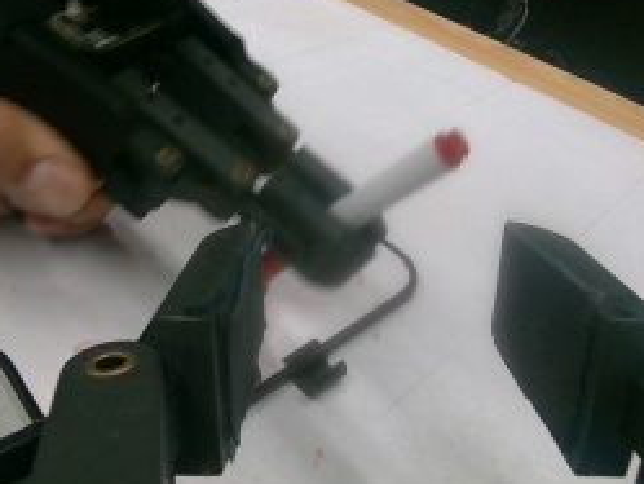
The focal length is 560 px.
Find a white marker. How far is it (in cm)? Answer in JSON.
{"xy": [438, 156], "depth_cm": 15.2}
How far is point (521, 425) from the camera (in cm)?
20.7
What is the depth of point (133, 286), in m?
0.232
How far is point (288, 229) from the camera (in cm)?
17.5
